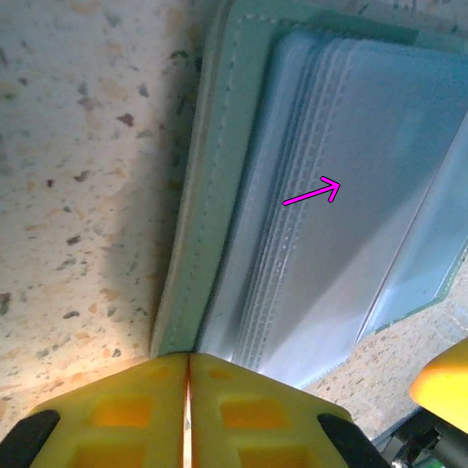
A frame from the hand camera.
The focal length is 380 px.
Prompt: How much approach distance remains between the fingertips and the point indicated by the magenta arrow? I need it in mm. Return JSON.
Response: {"answer_mm": 6}

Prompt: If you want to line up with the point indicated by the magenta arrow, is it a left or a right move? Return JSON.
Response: {"answer": "right"}

